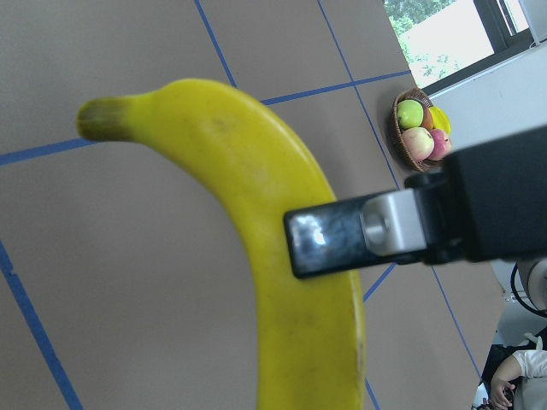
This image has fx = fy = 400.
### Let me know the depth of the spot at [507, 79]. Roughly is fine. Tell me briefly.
Its depth is about 200 cm.

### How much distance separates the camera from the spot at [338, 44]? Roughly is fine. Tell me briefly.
Maybe 93 cm.

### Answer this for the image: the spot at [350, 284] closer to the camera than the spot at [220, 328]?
Yes

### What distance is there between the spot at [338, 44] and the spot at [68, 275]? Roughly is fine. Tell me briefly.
That's roughly 78 cm.

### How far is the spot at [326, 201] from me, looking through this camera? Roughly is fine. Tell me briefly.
It's roughly 14 cm from the lens.

